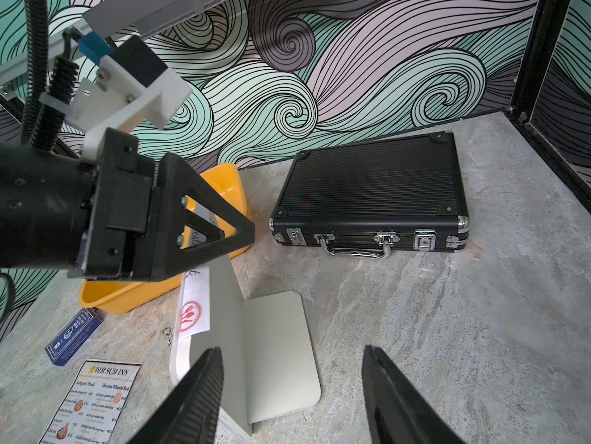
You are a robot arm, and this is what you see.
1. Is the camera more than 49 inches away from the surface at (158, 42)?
No
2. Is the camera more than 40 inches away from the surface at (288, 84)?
No
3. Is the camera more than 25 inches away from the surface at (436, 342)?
No
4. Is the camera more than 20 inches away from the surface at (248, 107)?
Yes
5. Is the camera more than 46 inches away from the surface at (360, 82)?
No
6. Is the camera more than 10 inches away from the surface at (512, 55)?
Yes
